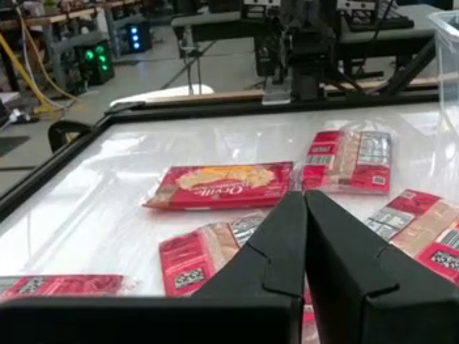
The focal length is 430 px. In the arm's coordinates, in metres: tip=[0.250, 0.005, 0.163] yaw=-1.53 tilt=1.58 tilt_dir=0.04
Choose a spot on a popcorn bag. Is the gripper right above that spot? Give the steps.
Popcorn bag: at (233, 186)
Where the gripper would land: below the image
Gap right in the image ≈ -0.064 m
Gap up in the image ≈ 0.340 m
Image right, in the arm's axes = (cos(yaw), sin(yaw)) = (cos(-1.53), sin(-1.53)) = (0.041, -0.999)
Image up, in the arm's axes = (-sin(yaw), cos(yaw)) = (0.999, 0.041)
Move = gap right × image right + gap up × image up = -0.064 × (0.041, -0.999) + 0.340 × (0.999, 0.041) = (0.337, 0.078) m
Goal = tip + move = (0.250, 0.005) + (0.337, 0.078) = (0.587, 0.083) m
Length of the move = √(0.337² + 0.078²) = 0.346 m
Lined up (within 0.02 m)? 0.346 ≥ 0.02, so no
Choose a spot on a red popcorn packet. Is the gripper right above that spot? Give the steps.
Red popcorn packet: at (449, 236)
Where the gripper would land: below the image
Gap right in the image ≈ 0.128 m
Gap up in the image ≈ 0.211 m
Image right, in the arm's axes = (cos(yaw), sin(yaw)) = (cos(-1.53), sin(-1.53)) = (0.041, -0.999)
Image up, in the arm's axes = (-sin(yaw), cos(yaw)) = (0.999, 0.041)
Move = gap right × image right + gap up × image up = 0.128 × (0.041, -0.999) + 0.211 × (0.999, 0.041) = (0.216, -0.119) m
Goal = tip + move = (0.250, 0.005) + (0.216, -0.119) = (0.466, -0.114) m
Length of the move = √(0.216² + (-0.119)²) = 0.247 m
Lined up (within 0.02 m)? 0.247 ≥ 0.02, so no
